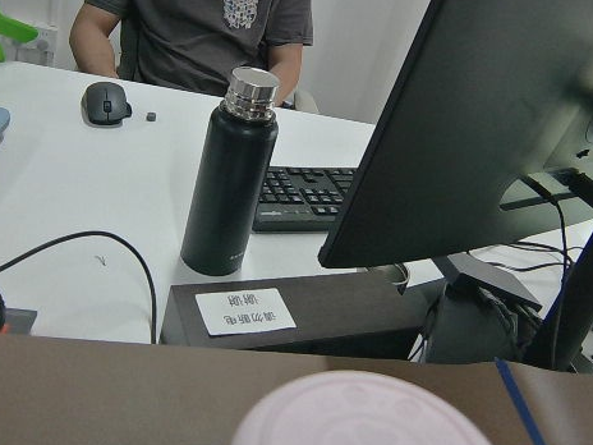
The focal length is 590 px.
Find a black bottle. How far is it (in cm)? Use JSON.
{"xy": [243, 129], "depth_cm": 57.2}
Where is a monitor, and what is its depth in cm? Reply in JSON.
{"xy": [561, 21], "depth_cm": 44.0}
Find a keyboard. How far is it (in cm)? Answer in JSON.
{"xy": [302, 197], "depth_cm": 80.5}
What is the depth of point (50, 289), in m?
0.575
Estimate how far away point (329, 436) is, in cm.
18.9
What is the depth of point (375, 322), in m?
0.546
